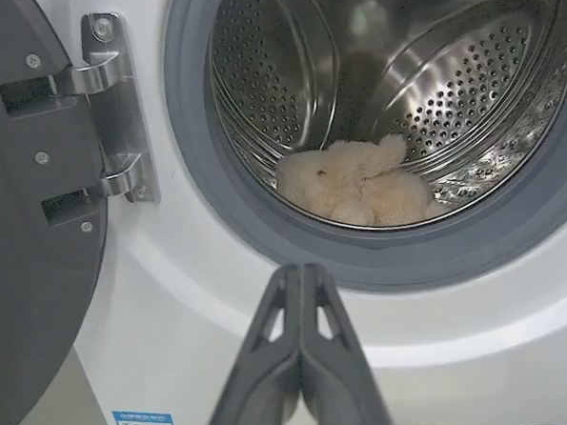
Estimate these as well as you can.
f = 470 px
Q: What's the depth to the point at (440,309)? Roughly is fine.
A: 42 cm.
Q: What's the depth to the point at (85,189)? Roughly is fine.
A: 34 cm.
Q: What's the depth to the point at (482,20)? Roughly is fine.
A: 64 cm.
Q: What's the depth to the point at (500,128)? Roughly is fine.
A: 70 cm.
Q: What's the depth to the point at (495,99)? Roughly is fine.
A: 69 cm.
